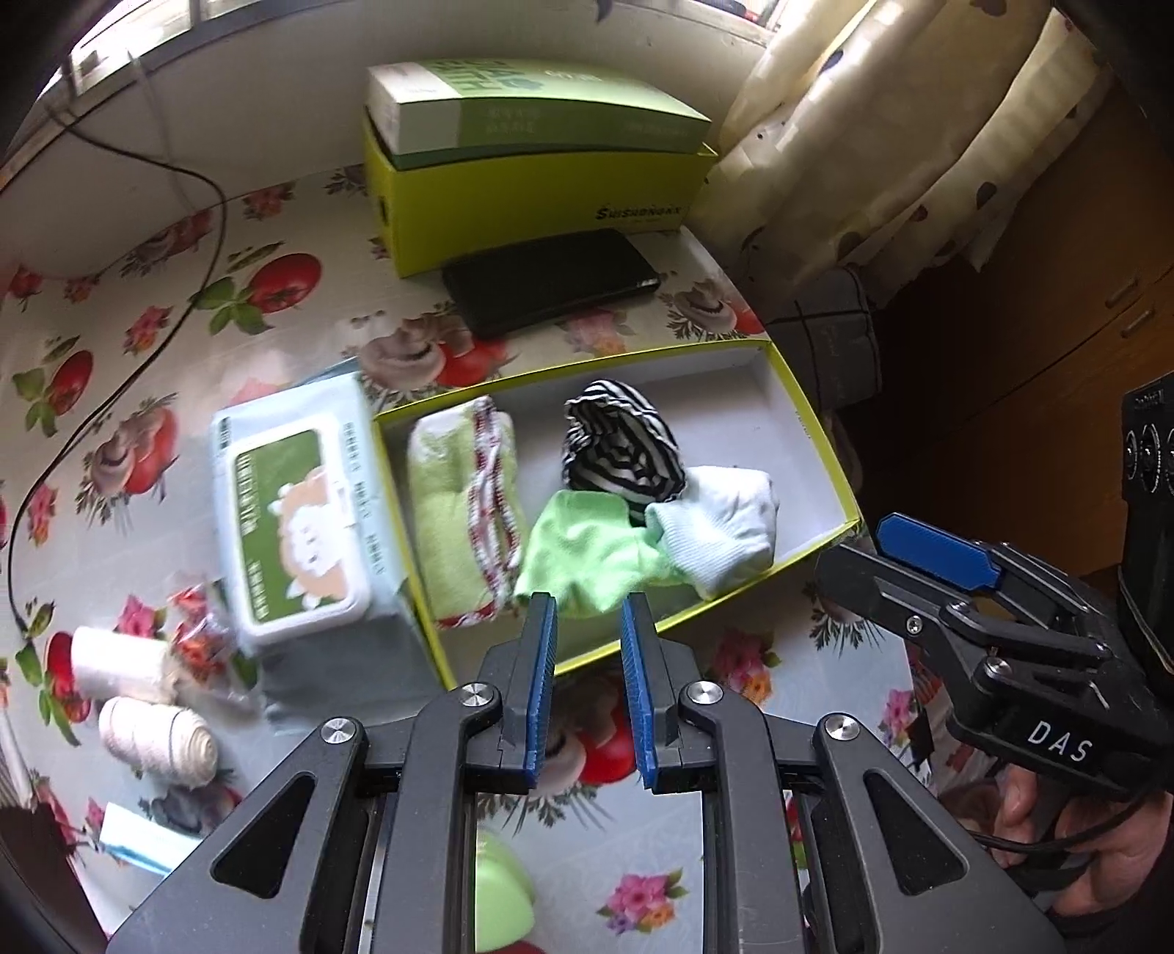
Prompt: Jaw opening for the black-and-white striped cloth at (621, 448)? I need it in centimetres. A rough figure will do. Digits only.
Response: 6

Prompt: What is the distance between the camera and the black-and-white striped cloth at (621, 448)? I need it in centimetres. A rough figure will do. Digits only.
Response: 25

Prompt: What's the camera depth reading for the bright green cloth at (588, 558)? I need it in centimetres. A rough figure will do. Digits only.
Response: 23

